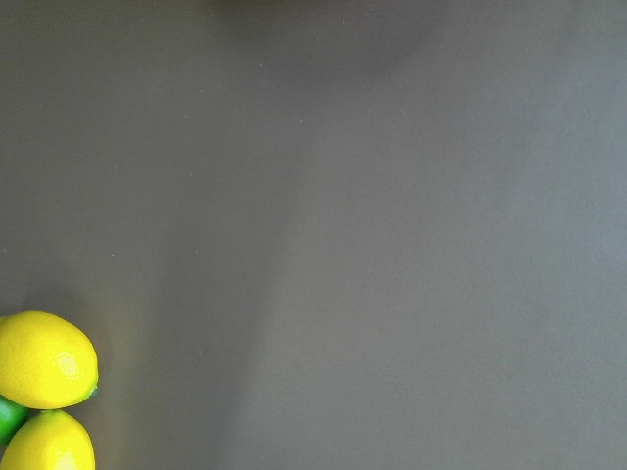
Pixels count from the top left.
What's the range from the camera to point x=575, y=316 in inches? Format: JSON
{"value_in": 14.7}

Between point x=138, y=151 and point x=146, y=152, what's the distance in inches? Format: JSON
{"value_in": 0.3}

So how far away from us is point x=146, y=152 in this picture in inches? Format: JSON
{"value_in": 15.1}

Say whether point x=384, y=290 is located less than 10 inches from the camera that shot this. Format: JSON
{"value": false}

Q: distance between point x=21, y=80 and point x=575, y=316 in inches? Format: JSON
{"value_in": 20.0}

